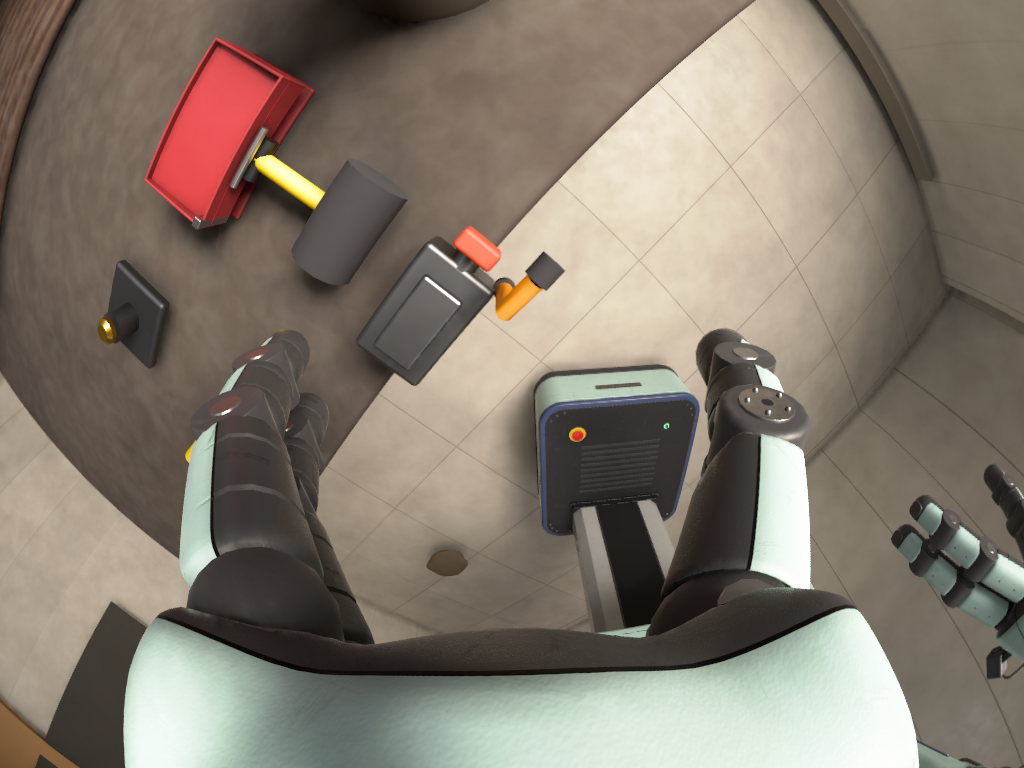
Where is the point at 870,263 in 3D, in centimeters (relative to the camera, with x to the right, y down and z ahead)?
(147.7, -49.7, 107.6)

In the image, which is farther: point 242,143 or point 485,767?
point 242,143

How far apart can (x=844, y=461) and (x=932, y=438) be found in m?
0.476

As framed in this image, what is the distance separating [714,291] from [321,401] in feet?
4.230

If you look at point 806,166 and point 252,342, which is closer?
point 252,342

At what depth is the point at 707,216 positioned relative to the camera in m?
1.040

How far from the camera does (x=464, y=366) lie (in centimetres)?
126.5

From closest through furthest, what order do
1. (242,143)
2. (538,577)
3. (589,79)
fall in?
(242,143)
(589,79)
(538,577)

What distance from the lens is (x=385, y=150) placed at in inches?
13.80

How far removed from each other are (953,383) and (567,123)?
2.080m

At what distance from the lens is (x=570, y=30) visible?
0.290 meters

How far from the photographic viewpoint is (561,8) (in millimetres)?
277

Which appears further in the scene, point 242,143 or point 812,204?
point 812,204

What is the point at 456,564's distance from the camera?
1630mm

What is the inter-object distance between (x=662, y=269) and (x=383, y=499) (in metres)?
1.382

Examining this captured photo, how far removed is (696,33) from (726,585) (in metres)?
0.519

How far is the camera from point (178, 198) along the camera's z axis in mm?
286

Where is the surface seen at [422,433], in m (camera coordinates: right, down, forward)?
(-0.324, 0.179, 1.385)

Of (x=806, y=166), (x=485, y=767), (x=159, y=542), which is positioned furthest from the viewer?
(x=806, y=166)

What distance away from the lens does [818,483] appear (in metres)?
1.426

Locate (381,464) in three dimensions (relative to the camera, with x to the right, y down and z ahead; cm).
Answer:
(-51.1, 31.5, 145.2)

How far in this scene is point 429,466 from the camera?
1.458 metres

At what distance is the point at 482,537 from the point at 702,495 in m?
1.727
